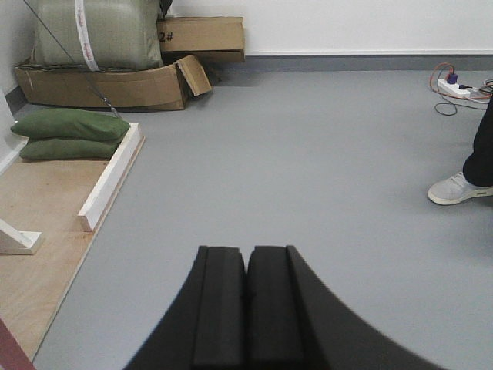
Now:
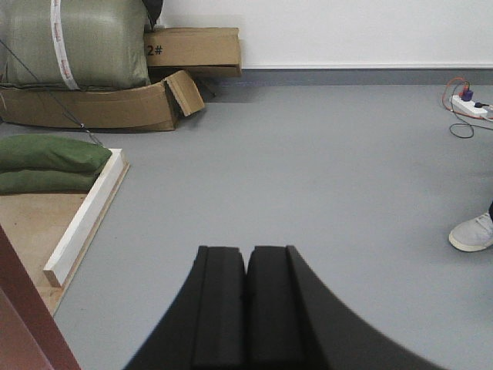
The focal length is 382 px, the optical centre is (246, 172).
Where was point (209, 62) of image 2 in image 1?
[216, 47]
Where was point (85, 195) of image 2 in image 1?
[107, 161]
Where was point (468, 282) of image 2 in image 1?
[442, 228]
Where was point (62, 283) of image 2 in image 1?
[92, 228]
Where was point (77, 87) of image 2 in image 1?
[97, 68]
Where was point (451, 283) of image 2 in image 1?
[427, 229]
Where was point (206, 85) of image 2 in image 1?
[213, 71]
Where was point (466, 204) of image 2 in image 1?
[445, 168]
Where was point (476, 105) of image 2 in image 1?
[460, 87]
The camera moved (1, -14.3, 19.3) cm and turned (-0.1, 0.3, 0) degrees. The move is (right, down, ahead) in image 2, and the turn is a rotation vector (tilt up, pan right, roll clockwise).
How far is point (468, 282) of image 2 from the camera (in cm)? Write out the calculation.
Same point in image 1: (442, 228)
Lens distortion: small
With the camera's turn undone = (442, 228) rotated by (0.1, -0.3, 0) degrees = (439, 227)
Disparity in y = 227 - 282 = -55 px
Pixels from centre = 227 - 172 = 55 px
Depth = (focal length × move down - pixels from centre × move ahead) / disparity = (382 × (-14.3) - 55 × 19.3) / (-55) = (-5462.6 - 1061.5) / (-55) = -6524.1 / (-55) = 118.6 cm
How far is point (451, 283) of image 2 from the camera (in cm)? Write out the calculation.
Same point in image 1: (427, 229)
Lens distortion: small
With the camera's turn undone = (427, 229) rotated by (0.1, -0.3, 0) degrees = (425, 228)
Disparity in y = 228 - 283 = -55 px
Pixels from centre = 228 - 172 = 56 px
Depth = (focal length × move down - pixels from centre × move ahead) / disparity = (382 × (-14.3) - 56 × 19.3) / (-55) = (-5462.6 - 1080.8) / (-55) = -6543.4 / (-55) = 119.0 cm
